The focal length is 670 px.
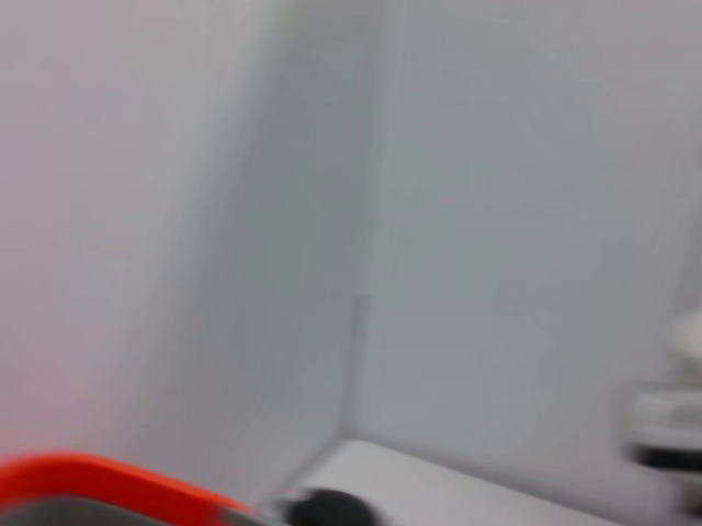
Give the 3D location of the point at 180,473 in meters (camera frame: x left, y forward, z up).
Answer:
(0.126, 0.519, -0.160)

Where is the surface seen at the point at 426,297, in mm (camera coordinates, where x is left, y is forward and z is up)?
(-107, 865, -39)

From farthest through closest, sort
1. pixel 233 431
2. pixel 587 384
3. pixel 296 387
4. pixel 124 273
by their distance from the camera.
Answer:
pixel 587 384 → pixel 296 387 → pixel 233 431 → pixel 124 273

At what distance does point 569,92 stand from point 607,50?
0.06 meters

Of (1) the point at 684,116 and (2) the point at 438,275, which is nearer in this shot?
(1) the point at 684,116

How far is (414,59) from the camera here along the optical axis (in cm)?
82.6

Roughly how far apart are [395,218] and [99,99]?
0.52 metres

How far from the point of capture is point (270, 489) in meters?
0.67

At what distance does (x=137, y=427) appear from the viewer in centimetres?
46.3

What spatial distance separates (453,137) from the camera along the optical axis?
82.2 centimetres

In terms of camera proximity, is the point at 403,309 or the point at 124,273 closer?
the point at 124,273

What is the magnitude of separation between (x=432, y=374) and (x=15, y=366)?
597 mm

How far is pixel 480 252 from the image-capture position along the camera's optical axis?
2.726 ft

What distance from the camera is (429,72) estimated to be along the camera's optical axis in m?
0.82

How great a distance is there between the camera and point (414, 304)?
0.87m

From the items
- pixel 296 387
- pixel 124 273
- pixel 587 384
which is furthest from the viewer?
pixel 587 384

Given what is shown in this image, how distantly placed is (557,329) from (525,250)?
0.10 meters

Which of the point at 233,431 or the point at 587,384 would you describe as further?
the point at 587,384

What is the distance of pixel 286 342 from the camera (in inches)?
25.72

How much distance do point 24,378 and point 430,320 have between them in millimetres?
574

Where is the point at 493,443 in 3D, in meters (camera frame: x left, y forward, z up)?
(-0.191, 0.860, -0.226)

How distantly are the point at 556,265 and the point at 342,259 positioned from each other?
10.16 inches

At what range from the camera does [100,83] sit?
1.277 feet
